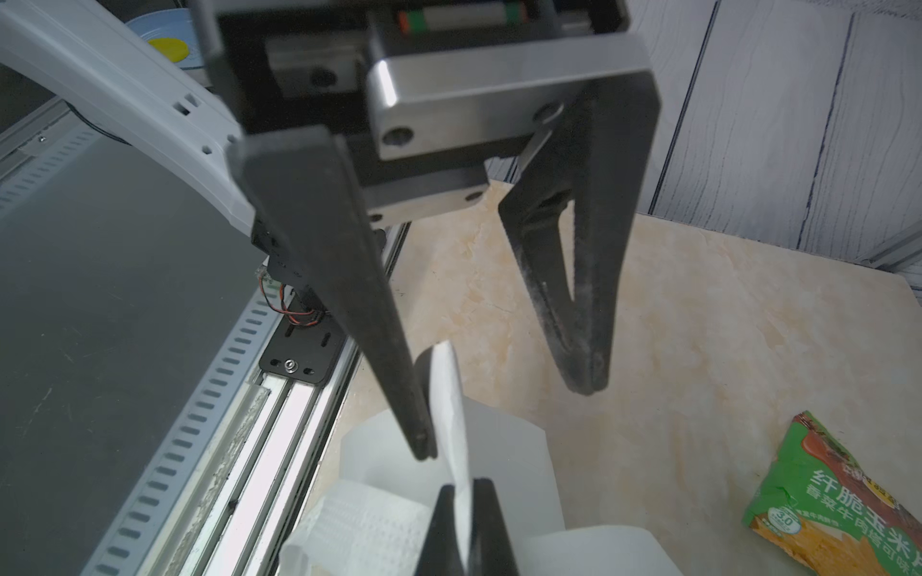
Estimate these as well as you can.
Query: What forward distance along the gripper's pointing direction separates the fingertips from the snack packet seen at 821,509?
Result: 0.112 metres
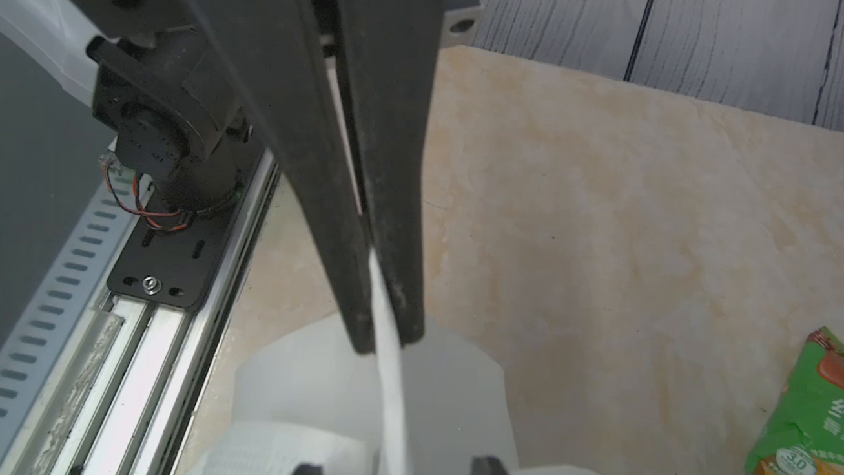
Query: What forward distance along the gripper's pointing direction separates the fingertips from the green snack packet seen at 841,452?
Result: 0.136 metres
